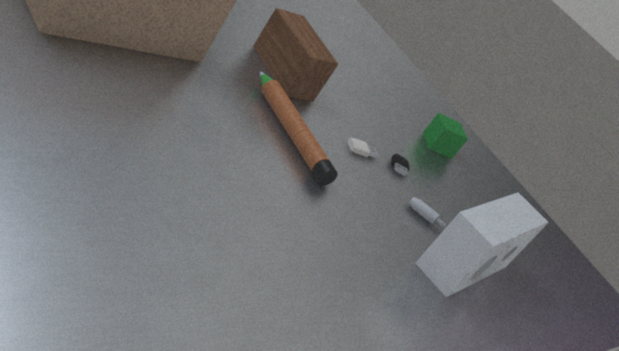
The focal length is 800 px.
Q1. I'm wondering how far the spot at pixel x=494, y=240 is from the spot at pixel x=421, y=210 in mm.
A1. 110

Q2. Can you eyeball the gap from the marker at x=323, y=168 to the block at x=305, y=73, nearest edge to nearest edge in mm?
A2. 17

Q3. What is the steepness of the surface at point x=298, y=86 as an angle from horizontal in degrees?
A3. 90

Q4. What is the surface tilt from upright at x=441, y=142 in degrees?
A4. 0

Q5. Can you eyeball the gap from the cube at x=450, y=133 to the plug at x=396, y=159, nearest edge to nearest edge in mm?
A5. 71

